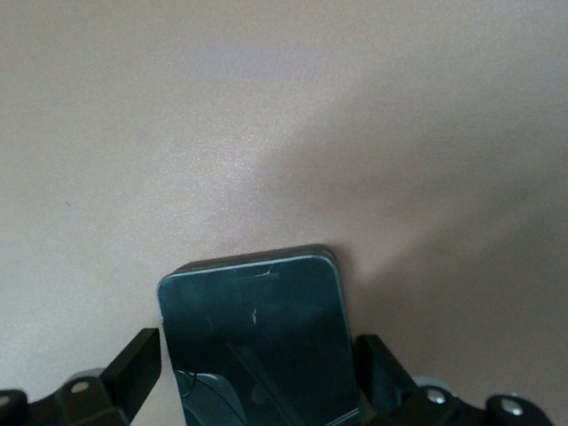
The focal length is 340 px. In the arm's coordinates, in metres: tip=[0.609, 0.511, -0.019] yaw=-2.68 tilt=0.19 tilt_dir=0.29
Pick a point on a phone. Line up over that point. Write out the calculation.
Phone: pixel (257, 337)
Spot straight below the gripper: (263, 339)
Offset right in the image: about 0.005 m
Offset up in the image: about 0.014 m
Image right, in the arm's axes = (cos(yaw), sin(yaw)) = (cos(-2.68), sin(-2.68)) = (-0.895, -0.445)
Image up, in the arm's axes = (-sin(yaw), cos(yaw)) = (0.445, -0.895)
Move = offset right * image right + offset up * image up = 0.005 * (-0.895, -0.445) + 0.014 * (0.445, -0.895) = (0.002, -0.015) m
Goal = tip + move = (0.609, 0.511) + (0.002, -0.015) = (0.611, 0.496) m
Length of the move = sqrt(0.002^2 + (-0.015)^2) = 0.015 m
Lined up before the move (within 0.02 m)? 0.015 < 0.02, so yes
